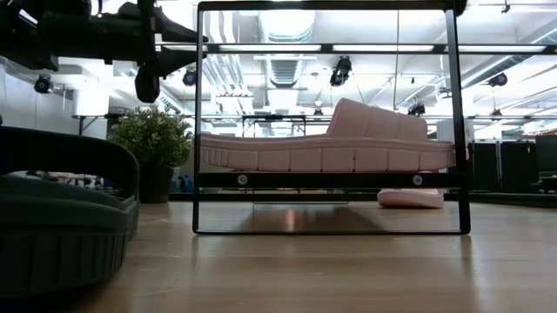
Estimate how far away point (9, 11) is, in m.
0.350
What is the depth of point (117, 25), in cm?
38.5
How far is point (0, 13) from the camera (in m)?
0.350
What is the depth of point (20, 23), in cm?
35.7
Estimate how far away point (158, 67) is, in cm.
43.6
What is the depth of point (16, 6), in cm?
35.1
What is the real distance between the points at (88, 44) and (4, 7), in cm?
9.8
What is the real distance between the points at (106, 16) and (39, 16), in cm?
8.0
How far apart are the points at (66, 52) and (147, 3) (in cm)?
13.0
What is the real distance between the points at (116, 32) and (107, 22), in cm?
1.7
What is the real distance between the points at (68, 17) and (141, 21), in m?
0.086
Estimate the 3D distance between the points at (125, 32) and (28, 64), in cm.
14.6
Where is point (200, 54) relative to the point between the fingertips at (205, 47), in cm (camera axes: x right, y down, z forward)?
-0.9, 1.1, 0.2
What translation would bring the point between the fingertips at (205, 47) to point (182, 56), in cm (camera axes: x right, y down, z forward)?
-3.5, 1.7, -0.9
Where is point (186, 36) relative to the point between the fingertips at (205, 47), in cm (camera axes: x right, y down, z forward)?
-1.8, -0.1, -4.0
